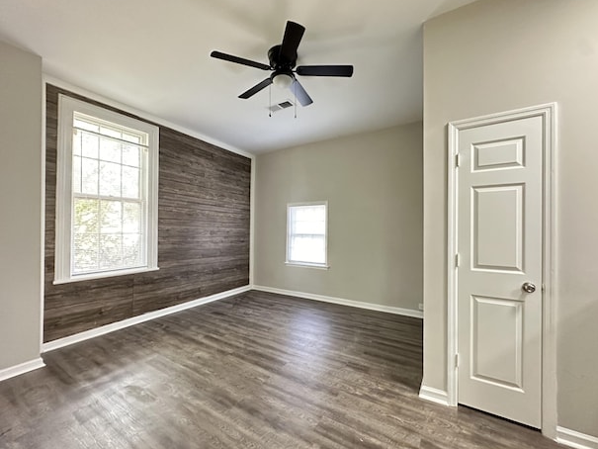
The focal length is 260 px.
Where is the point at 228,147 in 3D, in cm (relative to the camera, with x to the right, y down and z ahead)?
(-143, -156, 525)

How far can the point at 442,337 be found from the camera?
1.99m

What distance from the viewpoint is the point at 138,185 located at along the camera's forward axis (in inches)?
150

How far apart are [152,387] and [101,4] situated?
310 centimetres

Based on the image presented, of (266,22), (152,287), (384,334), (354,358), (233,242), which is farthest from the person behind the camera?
(233,242)

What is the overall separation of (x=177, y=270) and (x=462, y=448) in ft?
13.5

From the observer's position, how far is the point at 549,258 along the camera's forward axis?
166 cm

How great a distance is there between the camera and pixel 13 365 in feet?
7.72

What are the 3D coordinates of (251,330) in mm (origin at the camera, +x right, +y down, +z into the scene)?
(-634, 1427, 3399)

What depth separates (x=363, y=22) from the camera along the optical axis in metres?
2.17

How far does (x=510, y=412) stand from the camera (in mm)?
1757

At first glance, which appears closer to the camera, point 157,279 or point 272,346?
point 272,346

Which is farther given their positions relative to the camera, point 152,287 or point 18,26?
point 152,287

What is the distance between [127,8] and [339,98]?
2.30m

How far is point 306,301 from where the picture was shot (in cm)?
488

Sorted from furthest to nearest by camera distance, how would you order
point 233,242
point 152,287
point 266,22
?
point 233,242
point 152,287
point 266,22

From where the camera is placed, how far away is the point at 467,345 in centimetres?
190

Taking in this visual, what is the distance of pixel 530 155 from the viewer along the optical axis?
1720mm

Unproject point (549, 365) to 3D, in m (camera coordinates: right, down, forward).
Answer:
(1.63, 0.92, 1.64)

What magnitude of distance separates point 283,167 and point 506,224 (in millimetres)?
4320

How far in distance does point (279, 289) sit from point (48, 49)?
472 centimetres

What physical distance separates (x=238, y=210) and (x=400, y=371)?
13.8 ft

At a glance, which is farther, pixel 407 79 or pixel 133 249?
pixel 133 249
